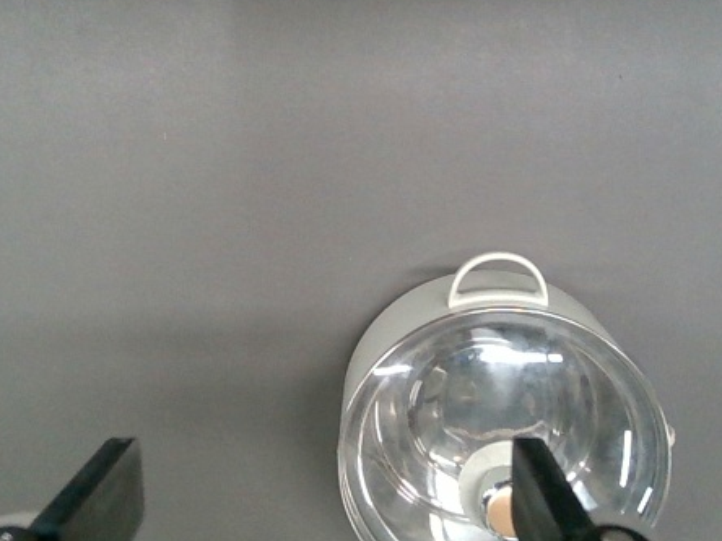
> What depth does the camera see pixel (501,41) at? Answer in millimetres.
532
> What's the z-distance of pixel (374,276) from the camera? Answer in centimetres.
57.6
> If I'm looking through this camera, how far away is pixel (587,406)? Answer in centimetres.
54.8
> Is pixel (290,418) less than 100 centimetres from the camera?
yep
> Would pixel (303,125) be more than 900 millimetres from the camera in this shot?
nope
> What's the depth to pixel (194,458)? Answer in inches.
24.4
